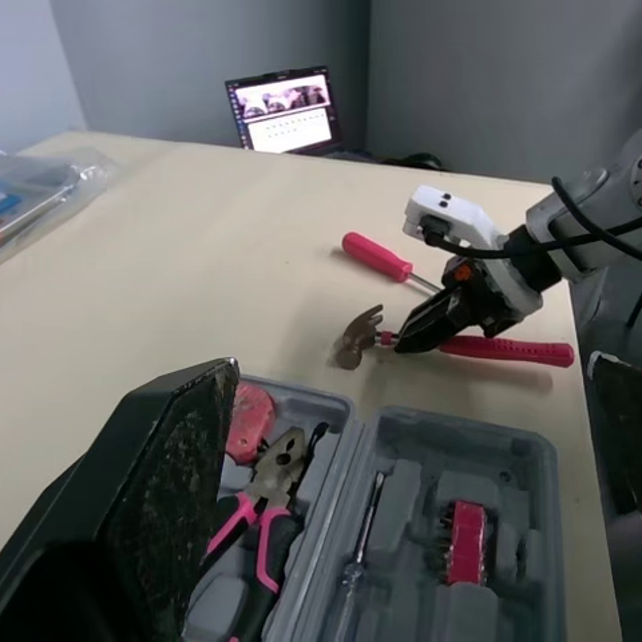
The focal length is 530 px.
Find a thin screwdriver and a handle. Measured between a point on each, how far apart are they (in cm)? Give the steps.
Thin screwdriver: at (359, 246), depth ≈ 52.3 cm
Handle: at (558, 355), depth ≈ 39.0 cm
Offset across the image ≈ 17.9 cm
Depth offset = 52.3 - 39.0 = 13.3 cm
Distance = √(offset across the image² + depth offset²) = √(17.9² + 13.3²) = 22.3 cm
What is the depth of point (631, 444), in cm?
8.9
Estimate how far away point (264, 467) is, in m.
0.306
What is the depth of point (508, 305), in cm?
36.8
